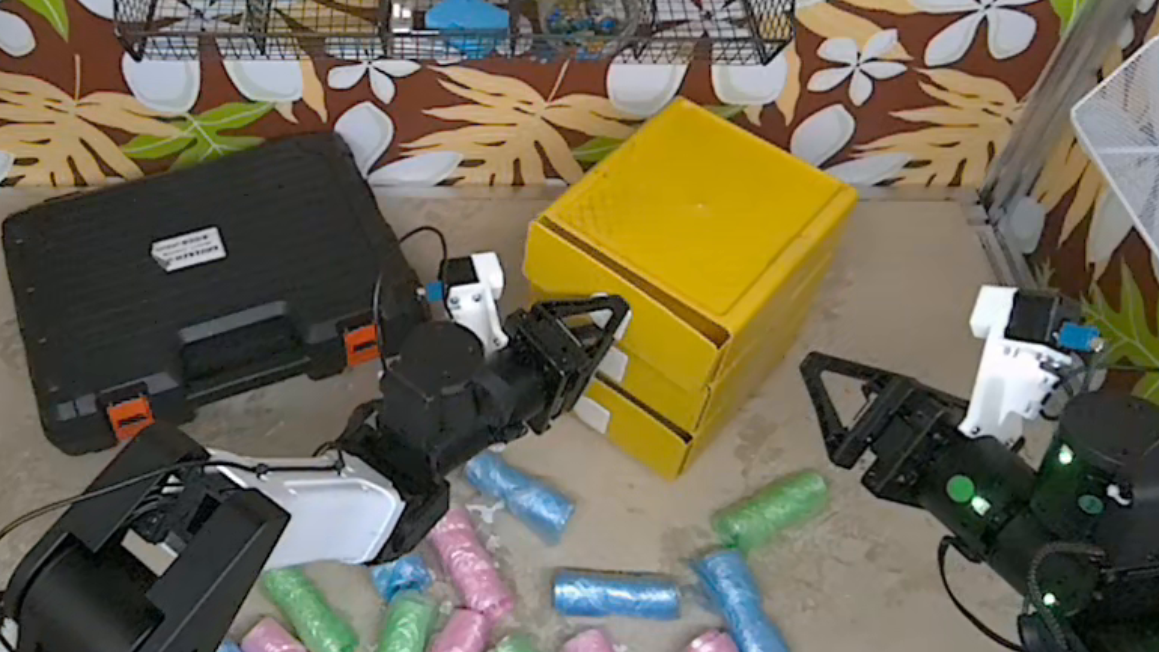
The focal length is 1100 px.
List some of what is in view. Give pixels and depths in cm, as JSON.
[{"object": "black plastic tool case", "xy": [148, 301], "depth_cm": 105.7}]
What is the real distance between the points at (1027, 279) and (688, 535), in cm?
55.8
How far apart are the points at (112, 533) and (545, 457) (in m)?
0.54
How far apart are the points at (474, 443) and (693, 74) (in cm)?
55.2
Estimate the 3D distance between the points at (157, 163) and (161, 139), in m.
0.04
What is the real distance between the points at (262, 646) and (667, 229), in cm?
47.0
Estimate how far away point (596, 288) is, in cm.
87.2
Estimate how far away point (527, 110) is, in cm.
118.1
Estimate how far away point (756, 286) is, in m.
0.86
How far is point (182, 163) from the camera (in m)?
1.24
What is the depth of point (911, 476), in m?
0.64
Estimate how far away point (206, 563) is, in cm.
53.4
